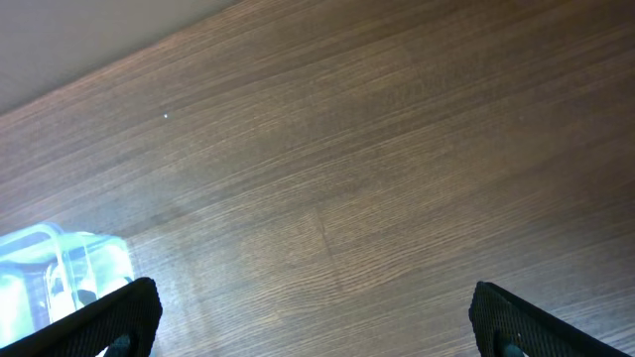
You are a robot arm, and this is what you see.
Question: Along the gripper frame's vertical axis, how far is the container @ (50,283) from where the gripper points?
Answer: down: 201mm

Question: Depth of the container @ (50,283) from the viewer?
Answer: about 379mm

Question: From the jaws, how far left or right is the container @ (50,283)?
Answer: left: 317mm

